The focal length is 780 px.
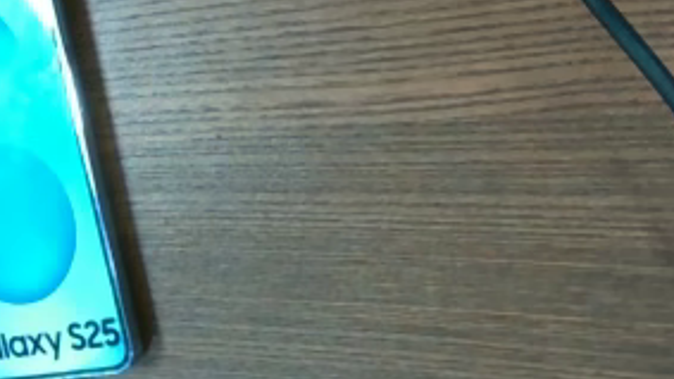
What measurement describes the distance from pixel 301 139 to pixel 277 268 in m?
0.038

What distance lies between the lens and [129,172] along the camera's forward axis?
0.764 feet

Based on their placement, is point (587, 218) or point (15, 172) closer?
point (587, 218)

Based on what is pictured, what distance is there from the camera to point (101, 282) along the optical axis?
0.755 ft

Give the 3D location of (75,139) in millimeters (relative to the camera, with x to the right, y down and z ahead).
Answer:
(-78, -15, 228)

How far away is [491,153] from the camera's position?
0.203 m

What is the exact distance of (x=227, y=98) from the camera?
0.728 ft

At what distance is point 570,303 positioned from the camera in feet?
0.663

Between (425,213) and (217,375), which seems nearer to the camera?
(425,213)

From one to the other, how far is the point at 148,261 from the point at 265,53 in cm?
7.3

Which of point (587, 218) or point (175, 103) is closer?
point (587, 218)

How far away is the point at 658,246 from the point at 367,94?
0.083m

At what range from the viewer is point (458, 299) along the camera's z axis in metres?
0.210

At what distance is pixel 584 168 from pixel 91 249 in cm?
14.2

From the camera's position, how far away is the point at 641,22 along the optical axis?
7.50 inches

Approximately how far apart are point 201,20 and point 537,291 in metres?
0.119

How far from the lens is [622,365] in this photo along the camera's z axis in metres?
0.200

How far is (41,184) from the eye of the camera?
0.232 meters

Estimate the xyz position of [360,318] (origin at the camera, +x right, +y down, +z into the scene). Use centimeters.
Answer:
(0.7, 3.6, 21.8)

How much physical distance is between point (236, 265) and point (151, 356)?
0.043 m

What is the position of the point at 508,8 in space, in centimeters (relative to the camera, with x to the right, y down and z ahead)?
(4.3, -4.5, 19.9)
